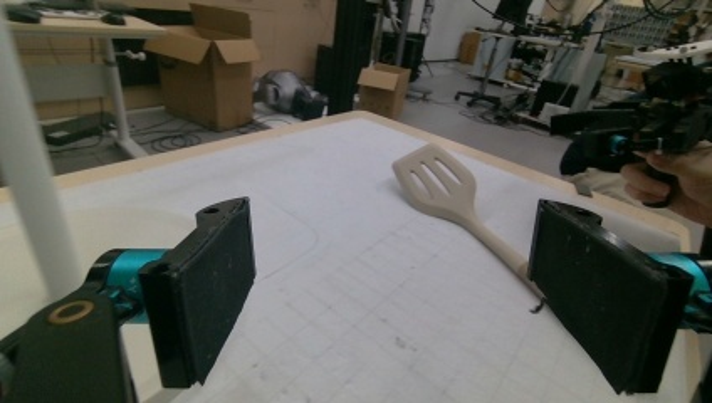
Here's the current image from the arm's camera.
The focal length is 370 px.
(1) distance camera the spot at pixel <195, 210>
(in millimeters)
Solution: 351
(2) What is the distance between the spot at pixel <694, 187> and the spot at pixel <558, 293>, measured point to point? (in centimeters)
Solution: 38.5
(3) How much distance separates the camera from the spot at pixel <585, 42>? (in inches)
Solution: 127.8
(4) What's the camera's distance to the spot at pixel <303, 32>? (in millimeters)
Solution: 3145
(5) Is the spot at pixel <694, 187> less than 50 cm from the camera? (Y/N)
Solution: Y
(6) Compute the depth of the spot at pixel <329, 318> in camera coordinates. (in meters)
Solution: 0.258
